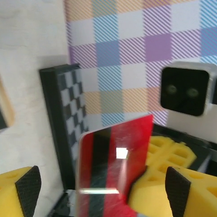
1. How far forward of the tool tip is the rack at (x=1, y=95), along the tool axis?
around 12.9 cm
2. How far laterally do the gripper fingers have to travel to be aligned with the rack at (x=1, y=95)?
12.0 cm left
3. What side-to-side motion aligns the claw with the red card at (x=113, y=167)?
0.5 cm right
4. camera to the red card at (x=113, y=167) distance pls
around 9.3 cm
